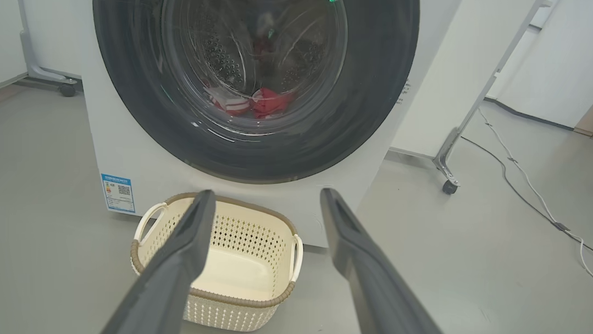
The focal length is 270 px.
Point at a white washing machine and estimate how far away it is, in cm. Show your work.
Location: (249, 77)
Edge pixels: (87, 101), (409, 101)
Apparent size = 409 − 87 = 322 px
Physical size ≈ 56.1 cm
Distance from the camera = focal length × physical size / apparent size = 270 × 56.1 / 322 = 47.0 cm
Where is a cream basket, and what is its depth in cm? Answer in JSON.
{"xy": [244, 283], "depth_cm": 55.6}
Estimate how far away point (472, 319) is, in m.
0.609
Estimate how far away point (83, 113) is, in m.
1.023
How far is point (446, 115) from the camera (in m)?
1.052
